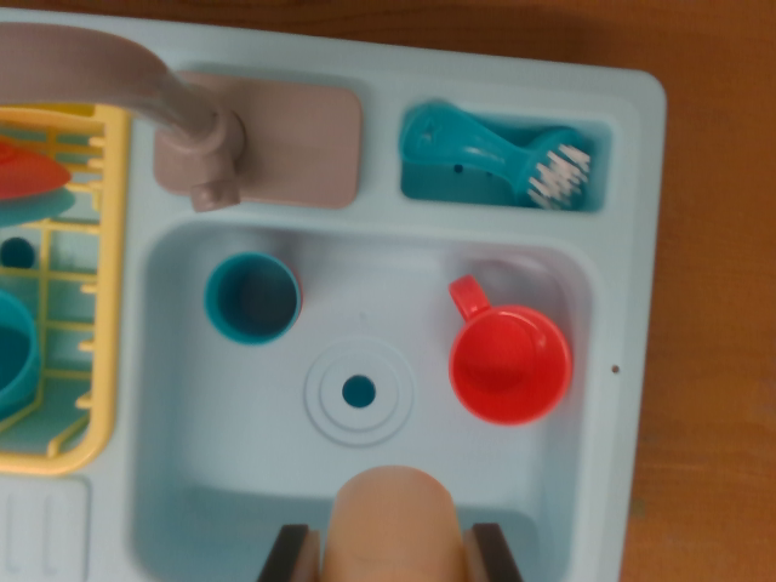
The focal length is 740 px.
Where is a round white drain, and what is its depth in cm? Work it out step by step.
Location: (359, 388)
Opposite edges: (358, 337), (358, 445)
Apparent span = 445 − 337 = 108 px
Physical span ≈ 5.9 cm
Depth = focal length × physical span ÷ apparent span = 740 × 5.9 ÷ 108 = 40.4 cm
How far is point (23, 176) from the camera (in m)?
0.297
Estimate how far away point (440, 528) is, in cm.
15.1
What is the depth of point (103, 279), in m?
0.315
